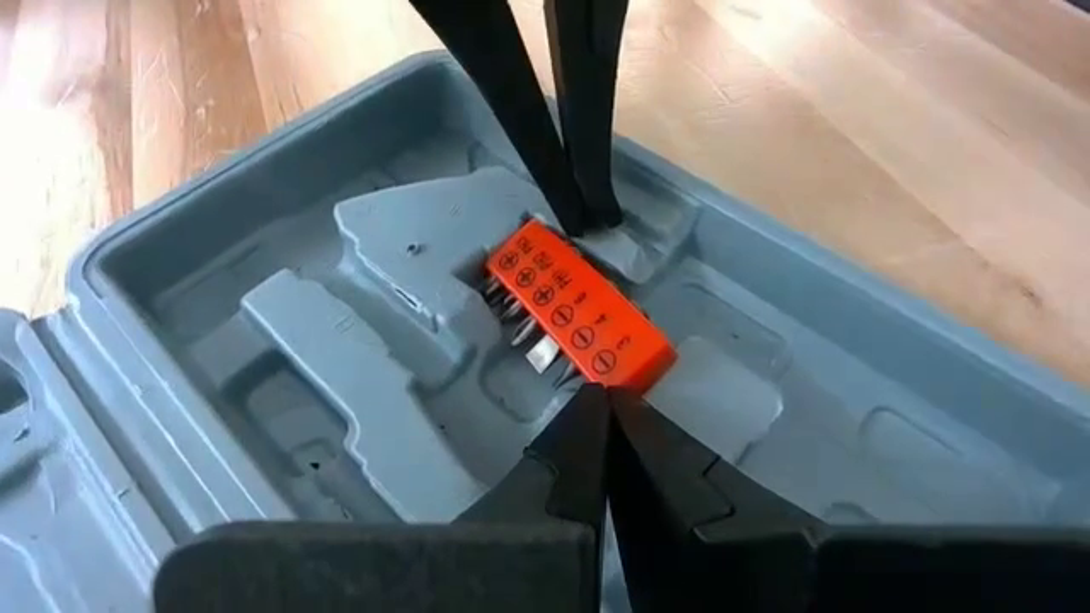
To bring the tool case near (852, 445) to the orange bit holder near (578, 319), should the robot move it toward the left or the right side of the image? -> left
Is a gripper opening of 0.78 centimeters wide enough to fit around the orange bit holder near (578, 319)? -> no
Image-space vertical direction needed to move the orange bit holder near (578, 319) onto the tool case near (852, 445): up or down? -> down
